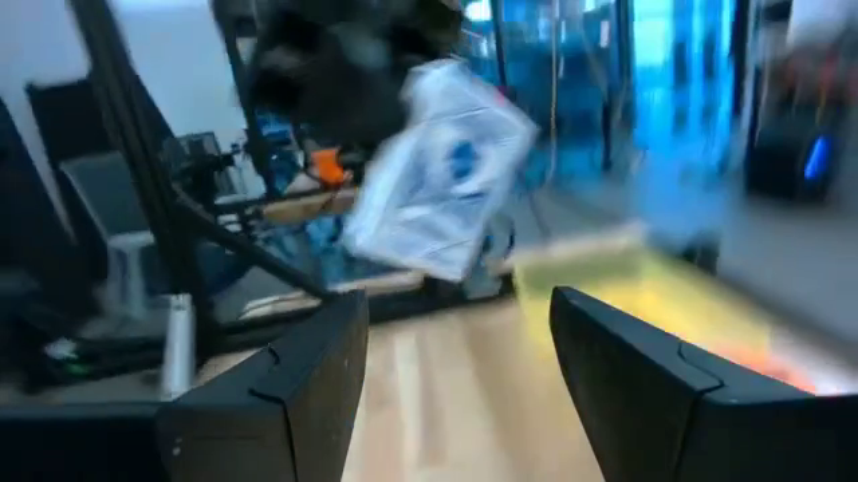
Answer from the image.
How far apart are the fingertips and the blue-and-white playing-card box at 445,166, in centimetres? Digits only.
11.3
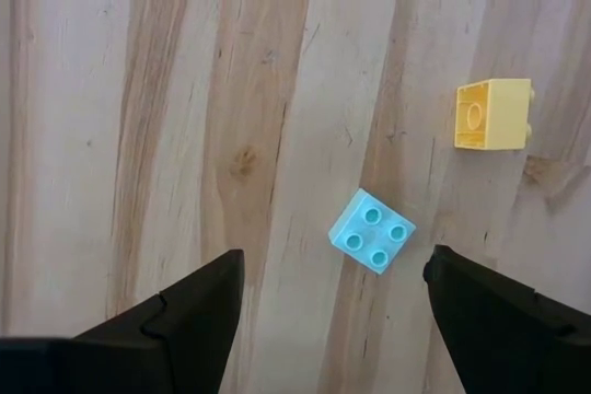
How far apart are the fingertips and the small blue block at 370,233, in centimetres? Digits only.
7.3
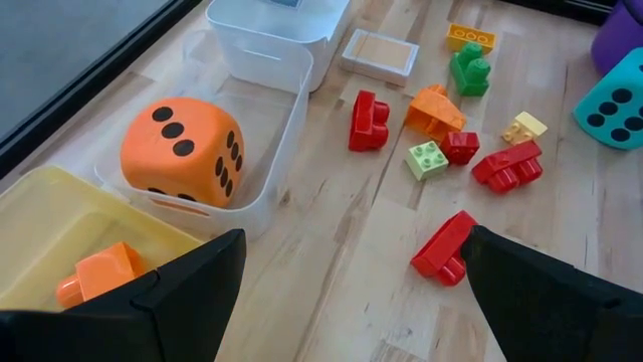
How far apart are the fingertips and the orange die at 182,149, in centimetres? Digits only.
19.7
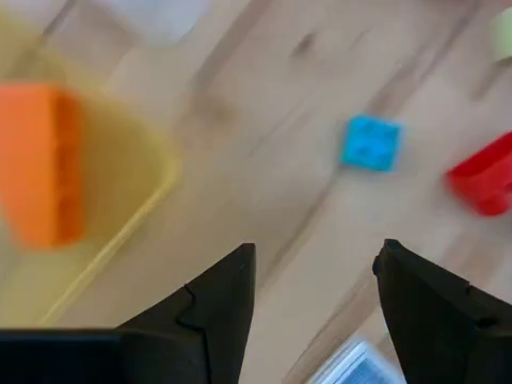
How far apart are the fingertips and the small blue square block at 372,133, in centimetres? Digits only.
14.0
